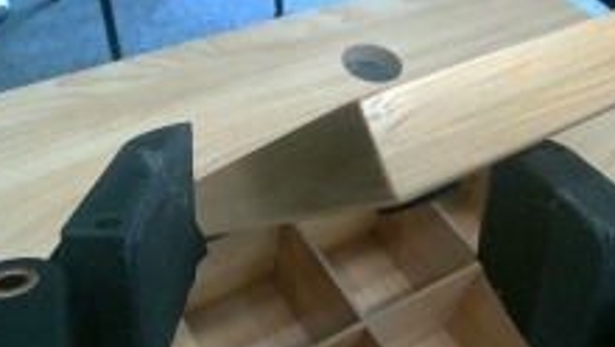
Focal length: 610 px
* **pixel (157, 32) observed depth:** 141.3 cm
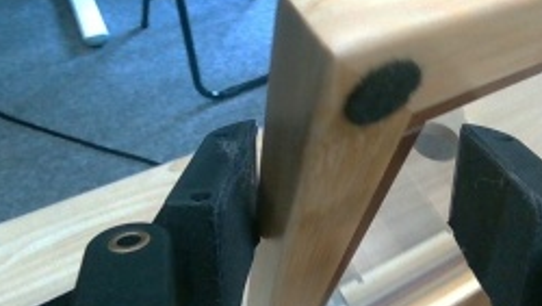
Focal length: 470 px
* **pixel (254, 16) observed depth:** 151.4 cm
